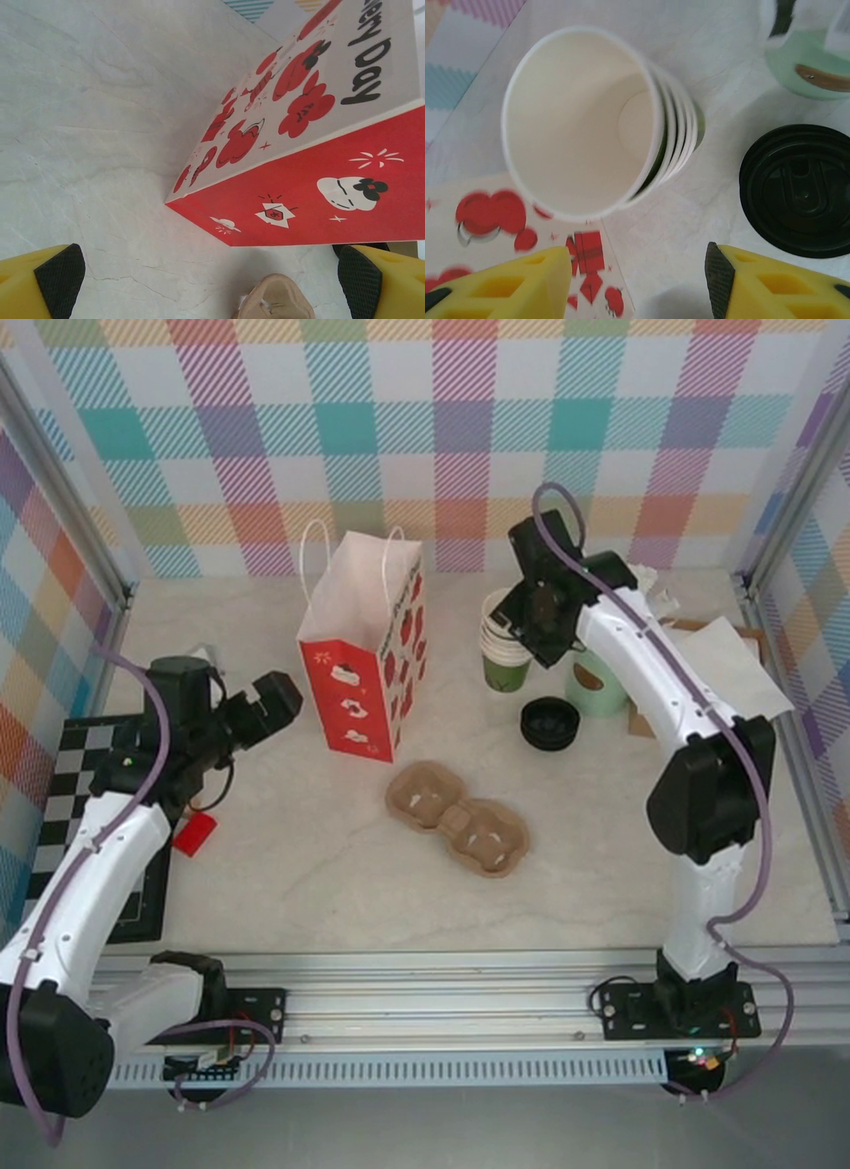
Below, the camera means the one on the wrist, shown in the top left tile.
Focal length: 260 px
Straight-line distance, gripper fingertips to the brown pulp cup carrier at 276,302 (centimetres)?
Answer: 29.4 cm
